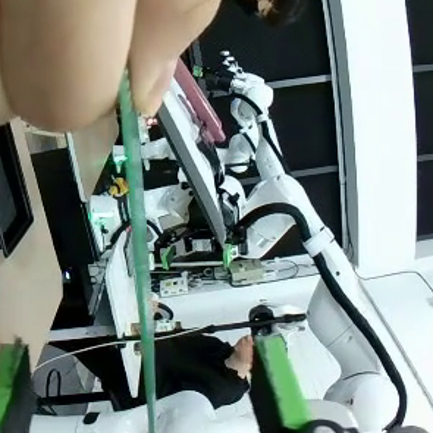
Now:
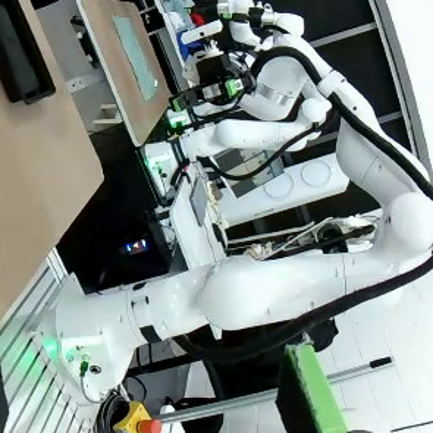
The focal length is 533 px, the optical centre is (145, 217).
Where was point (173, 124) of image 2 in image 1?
[118, 163]
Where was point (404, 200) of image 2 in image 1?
[369, 386]
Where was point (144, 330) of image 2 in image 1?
out of view
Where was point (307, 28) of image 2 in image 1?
[262, 68]
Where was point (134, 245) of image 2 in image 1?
hidden
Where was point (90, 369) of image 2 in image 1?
out of view
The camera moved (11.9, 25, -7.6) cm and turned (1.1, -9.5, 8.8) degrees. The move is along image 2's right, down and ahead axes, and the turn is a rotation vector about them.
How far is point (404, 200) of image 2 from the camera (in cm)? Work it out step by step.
In image 1: (369, 386)
Lens distortion: too large to triangulate
Depth ≈ 81.0 cm
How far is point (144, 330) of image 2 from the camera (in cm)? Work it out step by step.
In image 1: out of view, so can't triangulate
Depth ≈ 94.8 cm
